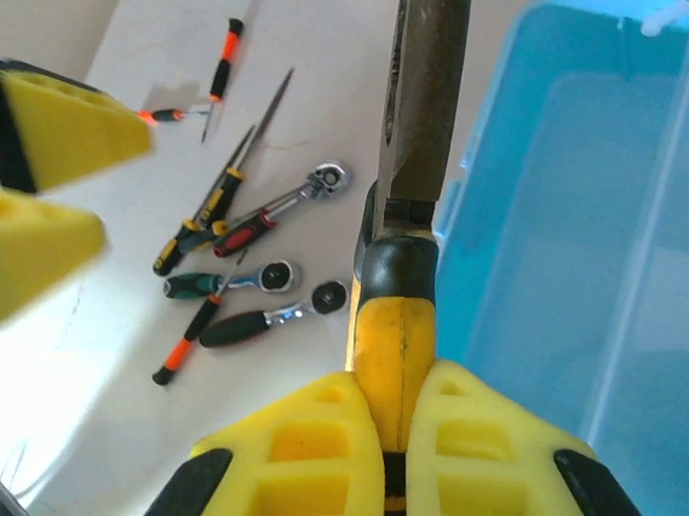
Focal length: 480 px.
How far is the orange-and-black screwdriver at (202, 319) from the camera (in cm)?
41.9
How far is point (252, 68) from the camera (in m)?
0.493
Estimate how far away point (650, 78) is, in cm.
28.9
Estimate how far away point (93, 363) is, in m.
0.485
